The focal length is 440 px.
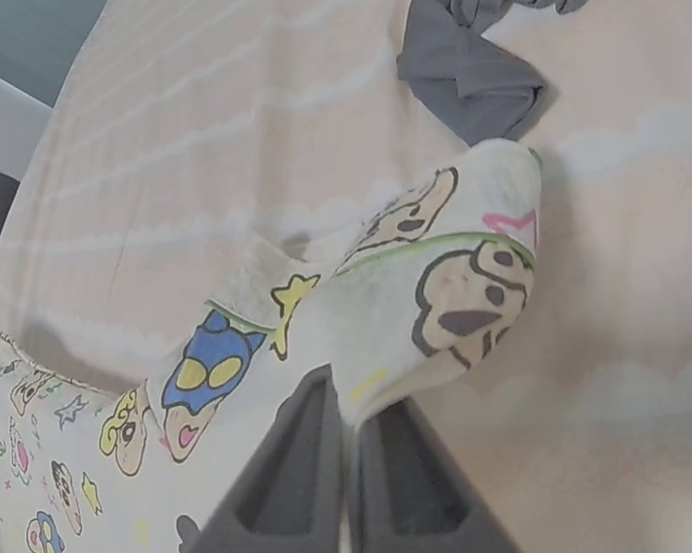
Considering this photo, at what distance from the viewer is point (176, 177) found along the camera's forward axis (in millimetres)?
311

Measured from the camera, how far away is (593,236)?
126mm

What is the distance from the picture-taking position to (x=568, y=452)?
116 mm

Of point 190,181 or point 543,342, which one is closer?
point 543,342

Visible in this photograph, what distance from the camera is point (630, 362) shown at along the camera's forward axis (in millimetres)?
112

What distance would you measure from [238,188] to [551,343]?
190 millimetres

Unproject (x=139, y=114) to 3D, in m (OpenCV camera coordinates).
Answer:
(-0.223, -0.162, 0.416)

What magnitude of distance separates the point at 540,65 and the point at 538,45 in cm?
1.0

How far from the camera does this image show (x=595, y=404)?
0.115 meters

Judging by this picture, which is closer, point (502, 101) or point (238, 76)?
point (502, 101)

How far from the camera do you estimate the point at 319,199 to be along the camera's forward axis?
0.202 m

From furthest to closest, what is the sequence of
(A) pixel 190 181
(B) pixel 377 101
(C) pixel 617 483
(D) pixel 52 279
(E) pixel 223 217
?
(D) pixel 52 279, (A) pixel 190 181, (E) pixel 223 217, (B) pixel 377 101, (C) pixel 617 483

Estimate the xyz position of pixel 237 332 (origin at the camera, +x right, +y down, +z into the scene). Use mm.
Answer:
(-40, 22, 167)

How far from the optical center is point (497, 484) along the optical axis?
0.412ft

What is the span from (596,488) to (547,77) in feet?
0.448

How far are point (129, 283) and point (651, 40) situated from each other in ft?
1.118

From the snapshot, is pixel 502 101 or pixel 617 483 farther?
pixel 502 101

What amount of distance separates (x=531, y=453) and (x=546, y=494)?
12 millimetres

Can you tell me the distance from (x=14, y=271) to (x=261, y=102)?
523 mm

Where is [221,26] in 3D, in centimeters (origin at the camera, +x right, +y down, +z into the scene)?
(-11.9, -22.7, 35.2)

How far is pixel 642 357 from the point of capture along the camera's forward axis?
11.1 centimetres

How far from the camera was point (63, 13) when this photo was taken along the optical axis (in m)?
1.376

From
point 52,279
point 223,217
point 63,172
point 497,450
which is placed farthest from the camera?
point 63,172
